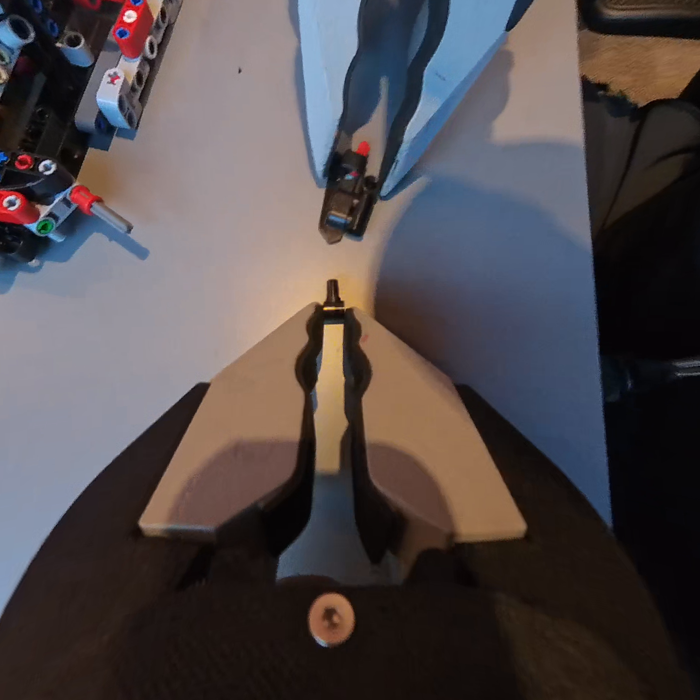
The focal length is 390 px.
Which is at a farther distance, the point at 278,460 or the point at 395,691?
the point at 278,460

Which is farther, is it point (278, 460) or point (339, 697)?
point (278, 460)

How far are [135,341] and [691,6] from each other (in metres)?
0.36

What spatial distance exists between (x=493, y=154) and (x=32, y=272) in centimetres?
19.6

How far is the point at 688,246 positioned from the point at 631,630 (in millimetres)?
219

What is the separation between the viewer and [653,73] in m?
1.05

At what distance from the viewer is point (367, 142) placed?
16.3 cm

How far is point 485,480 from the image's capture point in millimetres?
73

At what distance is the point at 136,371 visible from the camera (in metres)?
0.14

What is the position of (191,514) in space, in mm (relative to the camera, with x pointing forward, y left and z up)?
(66, 27, -28)

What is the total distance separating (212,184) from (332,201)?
5.1cm

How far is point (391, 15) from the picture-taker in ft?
0.60

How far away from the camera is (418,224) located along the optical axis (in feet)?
0.54

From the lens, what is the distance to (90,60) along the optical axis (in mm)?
148

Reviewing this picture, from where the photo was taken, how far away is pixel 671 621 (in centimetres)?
22.2

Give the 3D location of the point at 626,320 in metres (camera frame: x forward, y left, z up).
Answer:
(0.218, -0.149, 0.016)

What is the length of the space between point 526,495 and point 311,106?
0.14 meters

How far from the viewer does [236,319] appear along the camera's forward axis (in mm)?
151

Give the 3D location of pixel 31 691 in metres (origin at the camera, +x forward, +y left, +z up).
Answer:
(0.046, 0.038, -0.041)

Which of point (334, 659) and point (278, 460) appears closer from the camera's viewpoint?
point (334, 659)

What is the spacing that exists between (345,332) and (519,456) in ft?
0.27
